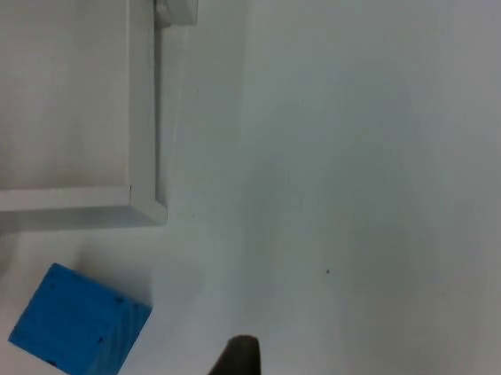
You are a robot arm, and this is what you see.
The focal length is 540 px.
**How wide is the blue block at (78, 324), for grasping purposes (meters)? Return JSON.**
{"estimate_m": 0.065}

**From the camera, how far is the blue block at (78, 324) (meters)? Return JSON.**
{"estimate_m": 0.299}

